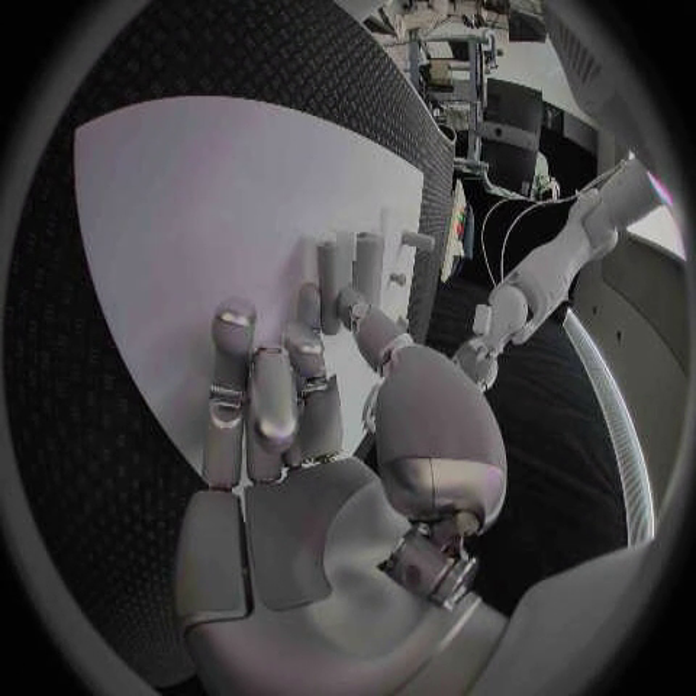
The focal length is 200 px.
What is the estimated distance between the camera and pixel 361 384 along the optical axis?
27.5 cm

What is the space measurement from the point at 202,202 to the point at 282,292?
0.063 meters

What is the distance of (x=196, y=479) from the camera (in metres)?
0.098

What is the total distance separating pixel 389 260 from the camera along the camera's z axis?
0.227 meters

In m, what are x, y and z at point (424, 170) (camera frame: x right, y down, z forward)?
(0.139, -0.242, 0.264)

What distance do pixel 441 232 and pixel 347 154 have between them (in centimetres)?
48.5

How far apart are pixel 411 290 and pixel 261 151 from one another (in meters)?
0.338

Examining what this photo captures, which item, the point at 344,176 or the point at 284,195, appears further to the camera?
the point at 344,176

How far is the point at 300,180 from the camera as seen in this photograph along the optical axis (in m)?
0.100

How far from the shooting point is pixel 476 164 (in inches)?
27.77

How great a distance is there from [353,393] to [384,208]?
0.187 metres

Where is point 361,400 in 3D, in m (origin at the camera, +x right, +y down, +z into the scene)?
(0.030, 0.067, 0.295)

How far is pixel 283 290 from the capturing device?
117 millimetres

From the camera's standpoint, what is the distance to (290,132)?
0.083m

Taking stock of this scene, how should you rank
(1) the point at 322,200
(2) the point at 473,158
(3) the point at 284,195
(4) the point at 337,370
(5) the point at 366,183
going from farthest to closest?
(2) the point at 473,158 → (4) the point at 337,370 → (5) the point at 366,183 → (1) the point at 322,200 → (3) the point at 284,195

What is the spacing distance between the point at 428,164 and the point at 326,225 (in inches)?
11.59

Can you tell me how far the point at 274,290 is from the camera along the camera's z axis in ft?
0.368

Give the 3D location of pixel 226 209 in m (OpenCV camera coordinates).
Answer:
(-0.054, -0.052, 0.073)

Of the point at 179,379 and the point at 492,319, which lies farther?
the point at 492,319

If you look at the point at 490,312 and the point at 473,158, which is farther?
the point at 473,158

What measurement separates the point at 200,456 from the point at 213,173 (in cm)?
12.4

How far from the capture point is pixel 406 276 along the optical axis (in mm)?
309

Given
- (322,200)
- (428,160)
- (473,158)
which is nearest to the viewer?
(322,200)
